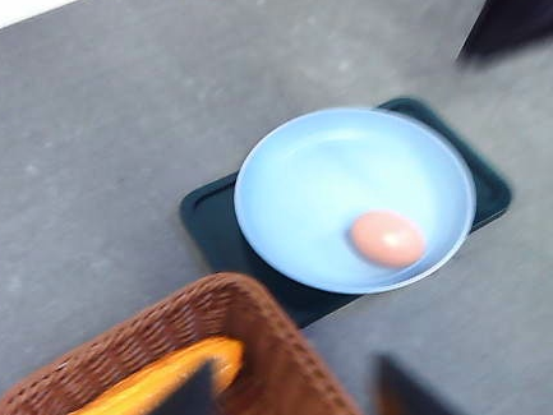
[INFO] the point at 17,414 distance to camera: 371 mm.
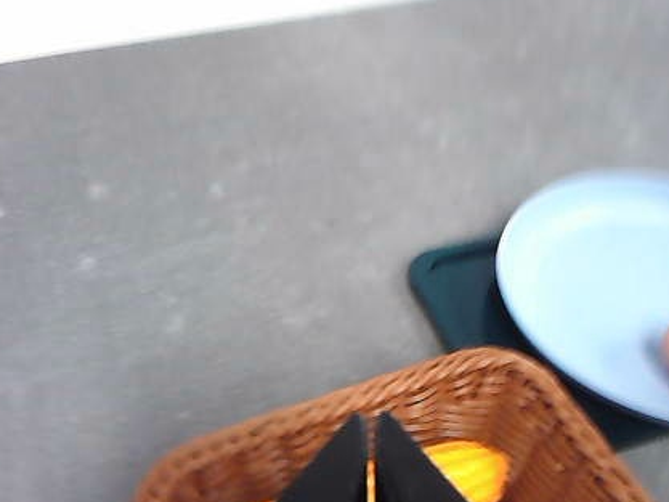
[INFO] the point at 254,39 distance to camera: 697 mm.
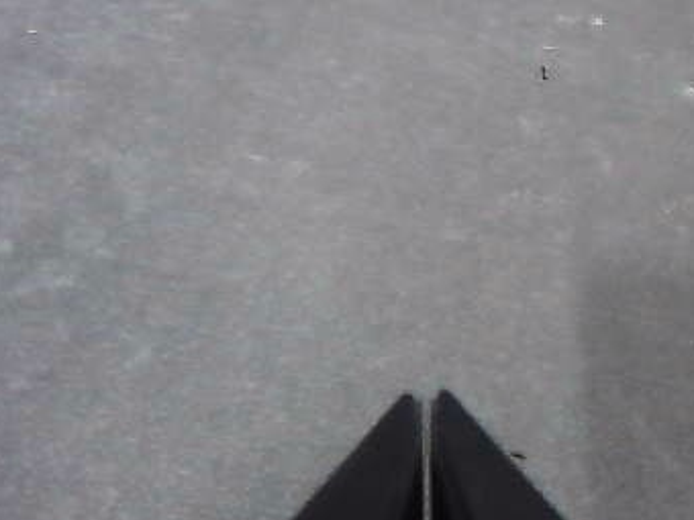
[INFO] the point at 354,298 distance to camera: 322 mm.
